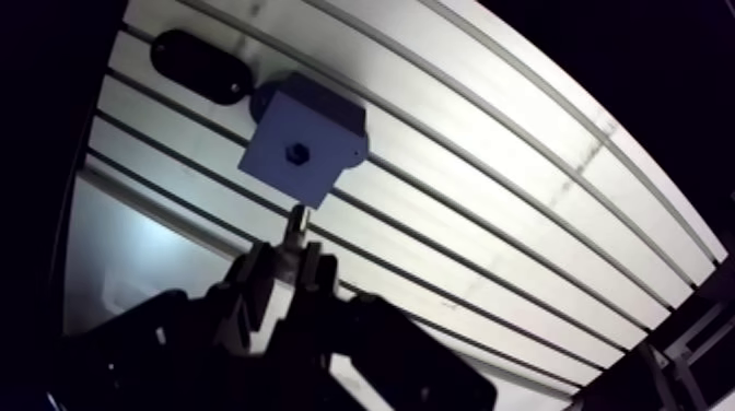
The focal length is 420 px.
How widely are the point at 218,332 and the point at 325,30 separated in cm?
29.5

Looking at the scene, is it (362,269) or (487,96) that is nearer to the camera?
(487,96)

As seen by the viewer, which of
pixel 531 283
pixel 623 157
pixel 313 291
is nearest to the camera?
pixel 313 291

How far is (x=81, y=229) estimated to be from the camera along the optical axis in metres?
0.434

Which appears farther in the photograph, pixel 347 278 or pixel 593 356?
pixel 593 356

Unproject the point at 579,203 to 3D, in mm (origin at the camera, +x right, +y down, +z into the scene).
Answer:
(233, -14, 409)

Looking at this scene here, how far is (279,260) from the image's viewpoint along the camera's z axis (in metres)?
0.166

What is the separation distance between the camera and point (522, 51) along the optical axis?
13.04 inches

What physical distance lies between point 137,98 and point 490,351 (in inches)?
20.96

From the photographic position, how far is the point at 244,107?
0.368 metres

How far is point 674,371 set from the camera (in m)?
2.098

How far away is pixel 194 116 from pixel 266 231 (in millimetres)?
143

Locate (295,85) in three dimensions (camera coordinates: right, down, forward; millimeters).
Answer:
(-53, -103, 317)

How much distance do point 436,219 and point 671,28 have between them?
0.952m

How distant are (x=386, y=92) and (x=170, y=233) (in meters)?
0.277

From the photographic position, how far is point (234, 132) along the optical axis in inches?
15.21

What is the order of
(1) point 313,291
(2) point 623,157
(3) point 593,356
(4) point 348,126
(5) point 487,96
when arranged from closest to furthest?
(1) point 313,291 < (4) point 348,126 < (5) point 487,96 < (2) point 623,157 < (3) point 593,356

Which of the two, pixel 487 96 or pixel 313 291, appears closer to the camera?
pixel 313 291

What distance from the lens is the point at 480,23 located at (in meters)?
0.321

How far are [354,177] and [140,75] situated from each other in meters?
0.237

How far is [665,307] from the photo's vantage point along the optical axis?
0.497 meters

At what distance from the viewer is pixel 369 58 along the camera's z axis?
0.342 metres

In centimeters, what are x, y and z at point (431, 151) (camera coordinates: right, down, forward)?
(6.4, -6.1, 38.6)
